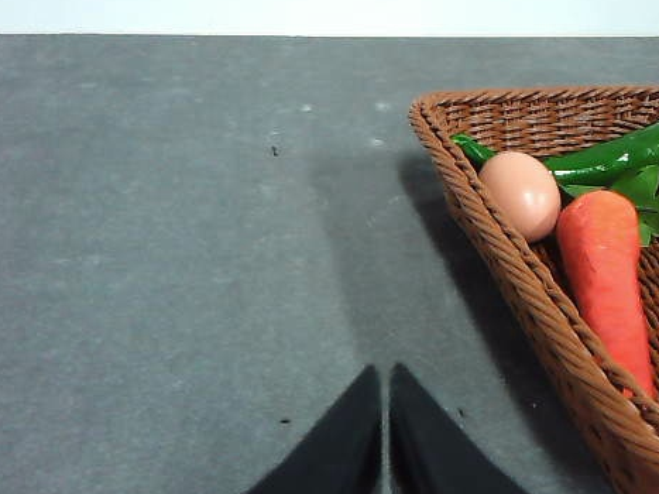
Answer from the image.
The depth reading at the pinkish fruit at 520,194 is 0.335 m.
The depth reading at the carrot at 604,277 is 0.280 m.
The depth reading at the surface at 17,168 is 0.446 m.
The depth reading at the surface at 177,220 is 0.397 m.
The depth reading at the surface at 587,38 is 0.729 m.
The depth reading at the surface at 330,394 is 0.282 m.
